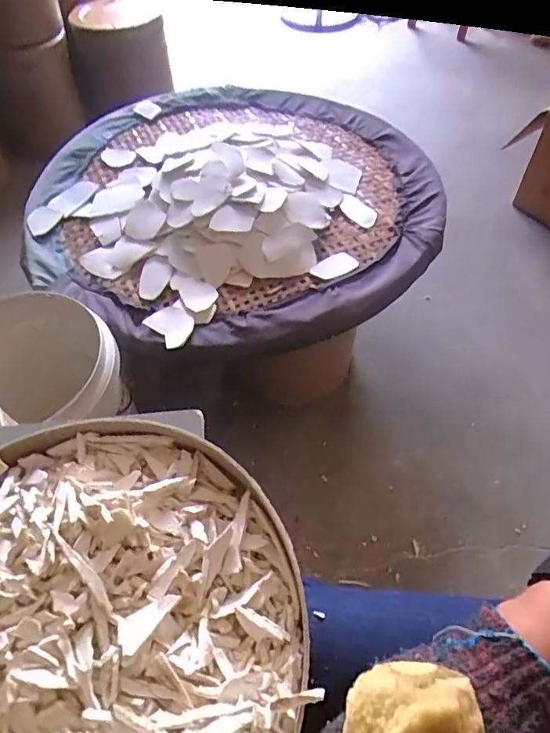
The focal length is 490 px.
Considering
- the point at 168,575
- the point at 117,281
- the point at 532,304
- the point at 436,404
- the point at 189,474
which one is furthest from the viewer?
the point at 532,304

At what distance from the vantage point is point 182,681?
0.992 feet

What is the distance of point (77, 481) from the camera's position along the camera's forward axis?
1.213ft

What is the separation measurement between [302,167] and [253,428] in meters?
0.52

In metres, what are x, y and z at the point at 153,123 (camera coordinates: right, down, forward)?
(-0.297, -0.596, 1.196)

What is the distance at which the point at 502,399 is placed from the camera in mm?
1021

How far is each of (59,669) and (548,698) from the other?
26.7cm

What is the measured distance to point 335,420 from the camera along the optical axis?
40.72 inches

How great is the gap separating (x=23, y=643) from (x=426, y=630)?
0.28m

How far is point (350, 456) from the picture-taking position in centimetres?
95.3

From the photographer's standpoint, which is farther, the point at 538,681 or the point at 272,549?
the point at 272,549

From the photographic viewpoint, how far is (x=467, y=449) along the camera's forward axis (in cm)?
101.2

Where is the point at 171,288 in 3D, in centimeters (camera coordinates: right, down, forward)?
(-18.4, -13.9, 87.2)

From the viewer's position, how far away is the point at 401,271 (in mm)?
856

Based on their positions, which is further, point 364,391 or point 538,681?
point 364,391

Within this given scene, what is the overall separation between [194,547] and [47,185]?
991mm

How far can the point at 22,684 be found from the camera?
0.28m

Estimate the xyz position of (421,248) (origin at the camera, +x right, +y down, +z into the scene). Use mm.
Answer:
(263, -211, 873)

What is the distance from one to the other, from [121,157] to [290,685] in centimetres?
110.4

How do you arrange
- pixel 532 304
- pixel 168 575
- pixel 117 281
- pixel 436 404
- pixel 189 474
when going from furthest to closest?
pixel 532 304 > pixel 436 404 > pixel 117 281 > pixel 189 474 > pixel 168 575

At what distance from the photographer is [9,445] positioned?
0.39 meters

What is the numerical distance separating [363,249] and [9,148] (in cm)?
137.6

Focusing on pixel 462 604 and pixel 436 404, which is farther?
pixel 436 404
